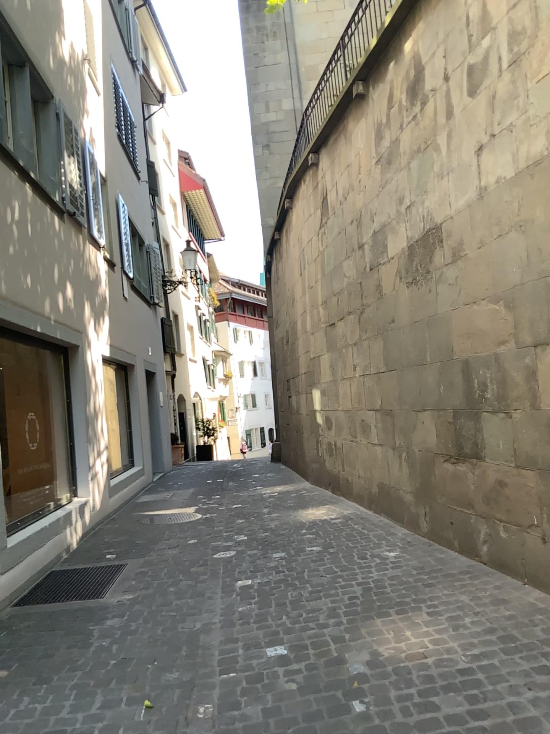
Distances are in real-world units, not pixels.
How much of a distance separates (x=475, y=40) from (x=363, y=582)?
348 cm

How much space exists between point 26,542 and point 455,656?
3350mm

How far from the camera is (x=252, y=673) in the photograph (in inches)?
112

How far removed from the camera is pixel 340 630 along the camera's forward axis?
3195mm

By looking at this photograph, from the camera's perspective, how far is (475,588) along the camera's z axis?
3.54 m

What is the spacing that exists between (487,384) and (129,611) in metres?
2.68

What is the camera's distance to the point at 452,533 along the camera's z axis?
4367 mm

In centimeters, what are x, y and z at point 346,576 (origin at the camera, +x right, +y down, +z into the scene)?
(47, 141, 406)

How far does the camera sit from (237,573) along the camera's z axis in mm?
4430

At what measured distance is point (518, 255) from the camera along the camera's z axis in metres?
3.47

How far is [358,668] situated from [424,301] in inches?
111

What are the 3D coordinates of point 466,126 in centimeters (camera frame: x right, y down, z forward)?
(123, -154, 394)

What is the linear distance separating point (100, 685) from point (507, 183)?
11.2 ft

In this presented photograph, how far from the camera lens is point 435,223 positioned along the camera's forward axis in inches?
175

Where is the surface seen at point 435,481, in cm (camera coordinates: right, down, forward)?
(121, 89, 463)

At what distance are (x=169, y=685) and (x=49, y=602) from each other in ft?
5.55

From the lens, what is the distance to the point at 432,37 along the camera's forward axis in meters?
4.39

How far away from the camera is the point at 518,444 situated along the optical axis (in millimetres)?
3578
